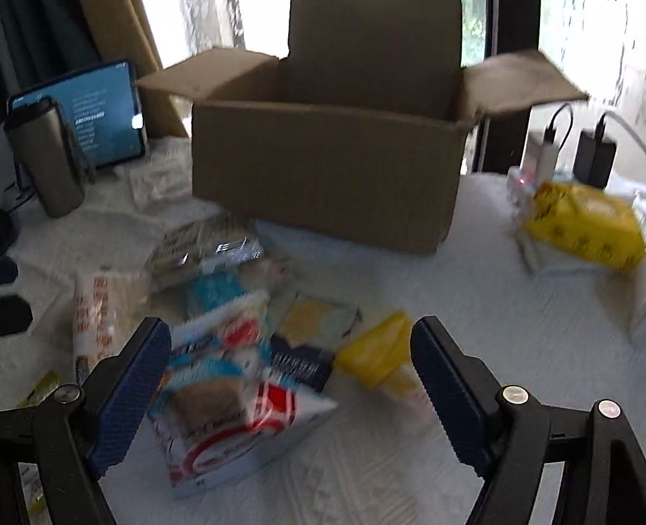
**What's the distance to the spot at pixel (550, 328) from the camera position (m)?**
0.265 meters.

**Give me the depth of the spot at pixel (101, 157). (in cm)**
Maybe 47.5 centimeters.

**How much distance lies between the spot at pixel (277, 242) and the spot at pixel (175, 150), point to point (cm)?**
Looks like 29.2 centimeters.

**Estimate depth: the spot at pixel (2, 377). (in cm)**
The camera is 22.9 centimeters from the spot at pixel (2, 377).

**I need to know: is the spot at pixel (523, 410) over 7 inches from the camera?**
No.

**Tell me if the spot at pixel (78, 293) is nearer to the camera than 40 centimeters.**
Yes.

